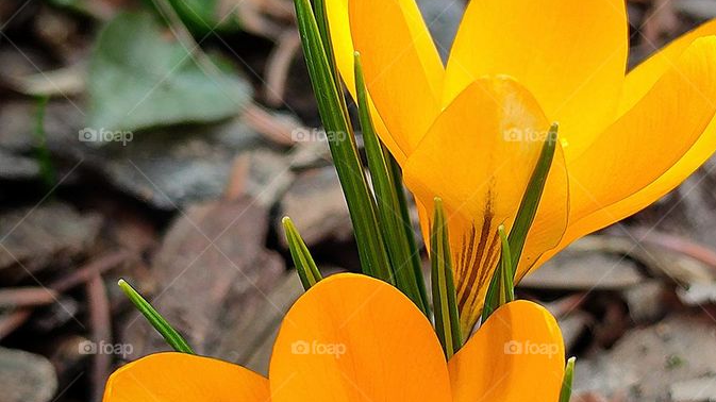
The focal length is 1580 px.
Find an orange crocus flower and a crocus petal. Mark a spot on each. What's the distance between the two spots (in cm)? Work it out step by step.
Orange crocus flower: at (531, 85), depth ≈ 20.7 cm
Crocus petal: at (486, 179), depth ≈ 18.9 cm
Gap in the image plane ≈ 1.5 cm
Depth gap = 20.7 − 18.9 = 1.8 cm
Total distance = √(gap in the image plane² + depth gap²) = √(1.5² + 1.8²) = 2.3 cm
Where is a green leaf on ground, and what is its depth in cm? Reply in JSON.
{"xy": [156, 78], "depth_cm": 31.6}
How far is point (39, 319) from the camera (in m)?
0.282
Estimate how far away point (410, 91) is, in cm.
19.2
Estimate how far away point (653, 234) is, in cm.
30.6
